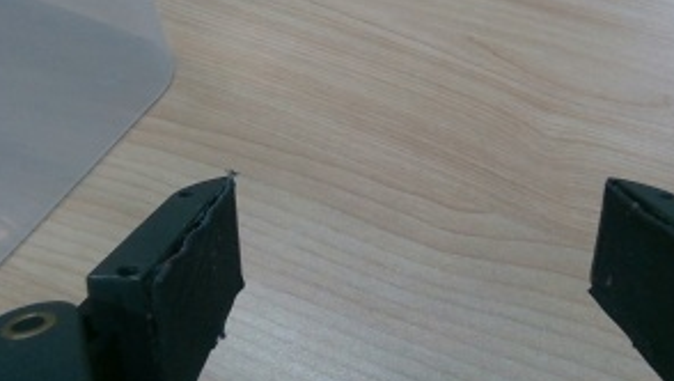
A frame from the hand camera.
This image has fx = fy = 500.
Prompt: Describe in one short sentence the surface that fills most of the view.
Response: It is a light-coloured surface with a wood-grain pattern.

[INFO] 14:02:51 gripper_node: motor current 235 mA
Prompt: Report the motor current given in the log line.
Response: 235 mA

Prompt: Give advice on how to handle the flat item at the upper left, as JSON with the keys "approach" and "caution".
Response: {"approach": "move the open gripper to the left and grasp the item by its edge", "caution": "close gently so that it doesn't bend or slip"}

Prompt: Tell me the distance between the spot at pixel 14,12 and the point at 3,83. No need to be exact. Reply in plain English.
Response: My estimate is 21 millimetres.

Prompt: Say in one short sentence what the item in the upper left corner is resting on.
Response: The translucent, round-cornered plastic item is resting on the wood-grain surface.

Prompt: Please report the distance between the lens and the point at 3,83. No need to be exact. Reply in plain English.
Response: Roughly 155 millimetres from the viewpoint.

